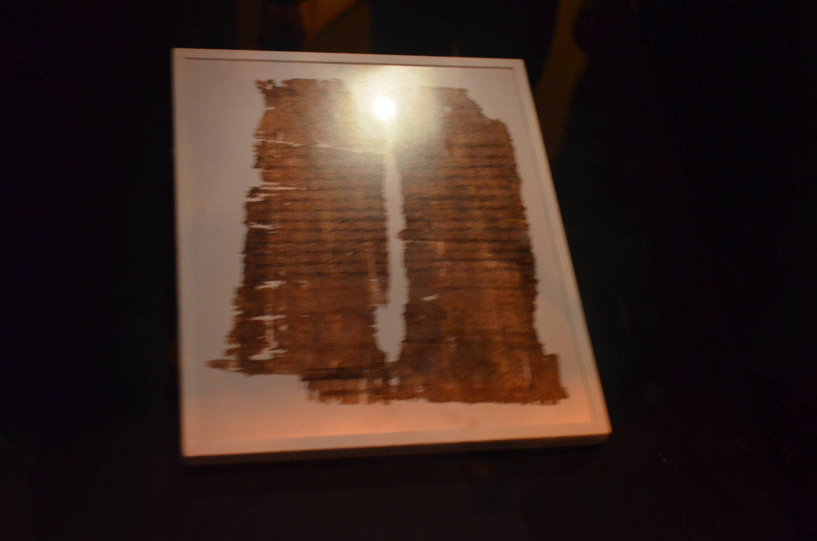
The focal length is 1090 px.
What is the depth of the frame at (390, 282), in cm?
66.5
